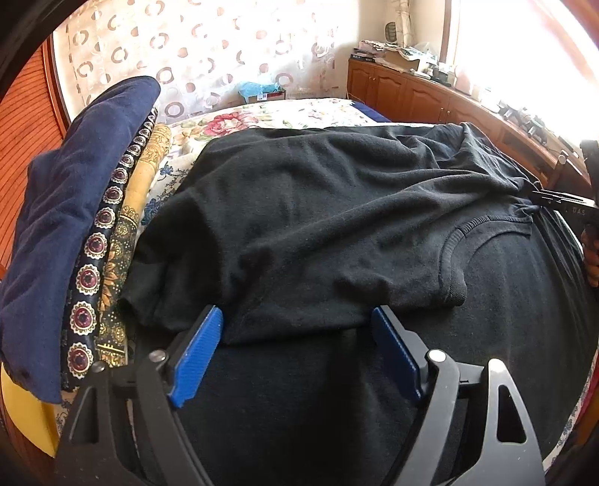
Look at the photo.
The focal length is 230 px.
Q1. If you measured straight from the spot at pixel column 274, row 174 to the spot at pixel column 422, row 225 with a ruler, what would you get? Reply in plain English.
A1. It comes to 11 centimetres.

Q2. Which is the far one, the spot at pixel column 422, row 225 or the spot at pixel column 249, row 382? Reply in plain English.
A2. I'd go with the spot at pixel column 422, row 225.

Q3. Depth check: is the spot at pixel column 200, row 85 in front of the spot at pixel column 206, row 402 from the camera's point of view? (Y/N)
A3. N.

